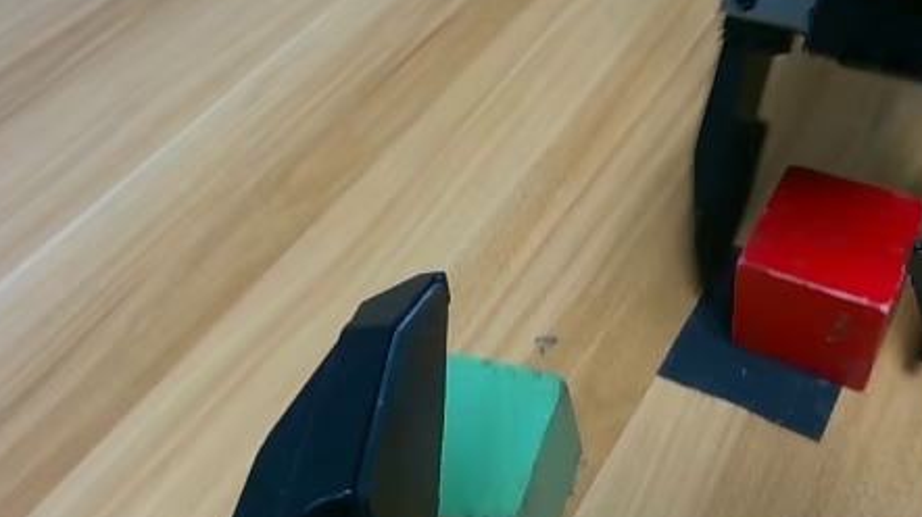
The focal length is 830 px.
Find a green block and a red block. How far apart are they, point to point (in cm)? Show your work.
Green block: at (512, 436), depth ≈ 19.1 cm
Red block: at (822, 263), depth ≈ 21.9 cm
Difference in the image plane ≈ 9.0 cm
Depth difference = 21.9 - 19.1 = 2.8 cm
Total distance = sqrt(difference in the image plane^2 + depth difference^2) = sqrt(9.0^2 + 2.8^2) = 9.4 cm
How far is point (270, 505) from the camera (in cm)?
7.6
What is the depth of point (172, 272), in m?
0.286
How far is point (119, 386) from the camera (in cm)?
25.8
